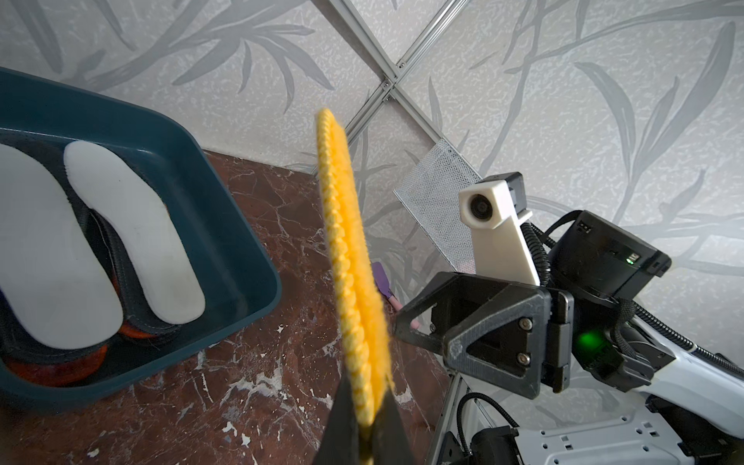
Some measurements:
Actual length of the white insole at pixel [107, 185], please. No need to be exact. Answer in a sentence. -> Judging from the image, the white insole at pixel [107, 185] is about 24 cm long.
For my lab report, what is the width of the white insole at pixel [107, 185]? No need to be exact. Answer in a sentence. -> The width across the white insole at pixel [107, 185] works out to 6 cm.
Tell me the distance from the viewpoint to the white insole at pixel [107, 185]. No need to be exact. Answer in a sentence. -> Relative to the camera, the white insole at pixel [107, 185] sits at a depth of 30 cm.
